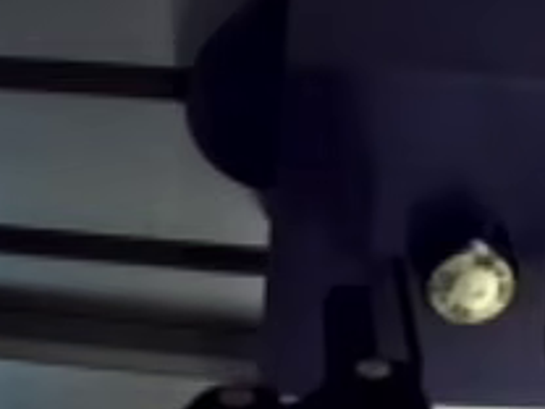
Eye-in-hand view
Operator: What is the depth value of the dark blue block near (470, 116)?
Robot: ~17.0cm
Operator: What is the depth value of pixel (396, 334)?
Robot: ~14.9cm
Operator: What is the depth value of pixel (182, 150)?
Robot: ~25.6cm
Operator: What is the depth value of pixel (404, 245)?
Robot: ~18.1cm
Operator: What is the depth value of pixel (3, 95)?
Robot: ~25.0cm
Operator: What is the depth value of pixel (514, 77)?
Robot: ~16.8cm
